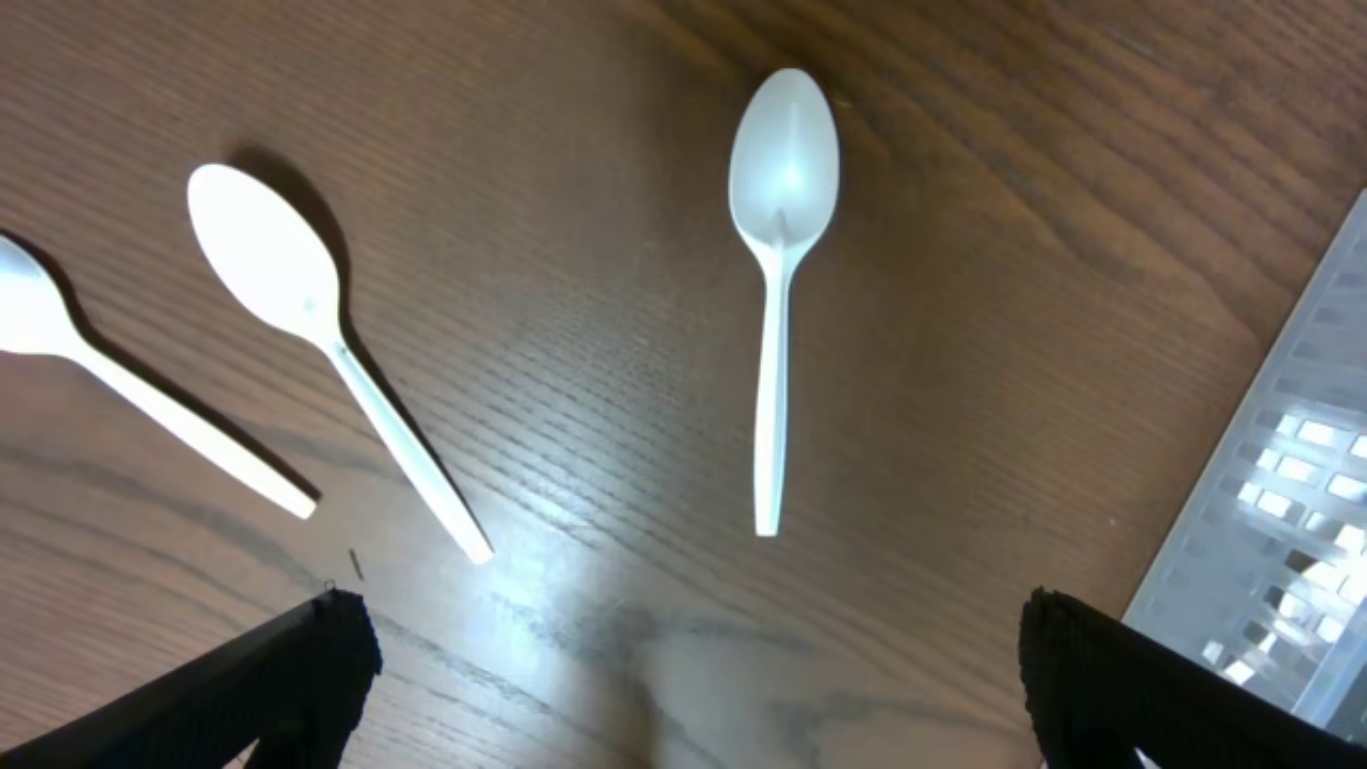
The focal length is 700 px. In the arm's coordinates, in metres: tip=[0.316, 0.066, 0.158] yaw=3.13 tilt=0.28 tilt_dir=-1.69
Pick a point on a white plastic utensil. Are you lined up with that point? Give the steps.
White plastic utensil: pixel (39, 332)
Where the gripper would land: (671, 395)
Offset right in the image: about -0.231 m
Offset up in the image: about 0.022 m
Image right, in the arm's axes = (cos(yaw), sin(yaw)) = (cos(3.13), sin(3.13)) = (-1.000, 0.012)
Image up, in the arm's axes = (-sin(yaw), cos(yaw)) = (-0.012, -1.000)
Move = offset right * image right + offset up * image up = -0.231 * (-1.000, 0.012) + 0.022 * (-0.012, -1.000) = (0.231, -0.025) m
New position = tip + move = (0.316, 0.066) + (0.231, -0.025) = (0.547, 0.041) m
Distance to move = sqrt(0.231^2 + (-0.025)^2) = 0.232 m
Lined up (within 0.02 m)? 0.232 >= 0.02, so no
